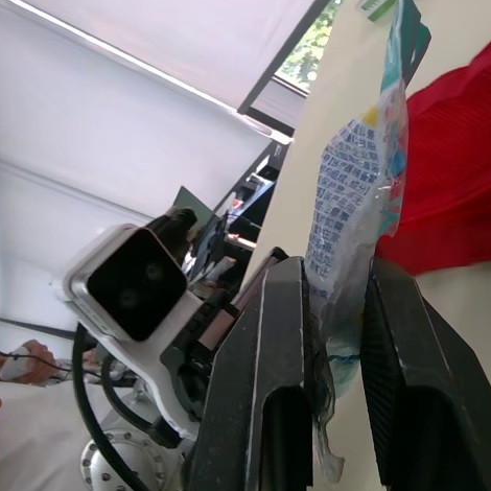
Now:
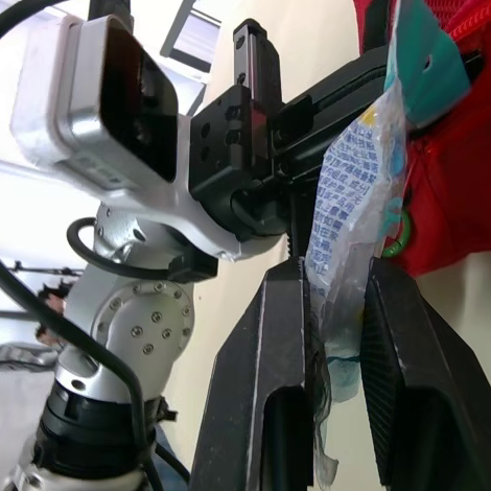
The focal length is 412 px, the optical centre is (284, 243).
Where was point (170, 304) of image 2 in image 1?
hidden
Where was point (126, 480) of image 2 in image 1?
hidden
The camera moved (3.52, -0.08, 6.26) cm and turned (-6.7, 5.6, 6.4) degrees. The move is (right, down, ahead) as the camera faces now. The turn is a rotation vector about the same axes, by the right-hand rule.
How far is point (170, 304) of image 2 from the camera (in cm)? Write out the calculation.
Match in image 1: hidden, so can't triangulate
Depth by eye ≈ 22.6 cm
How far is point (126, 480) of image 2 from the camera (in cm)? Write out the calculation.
Match in image 1: hidden, so can't triangulate
Depth by eye ≈ 22.6 cm
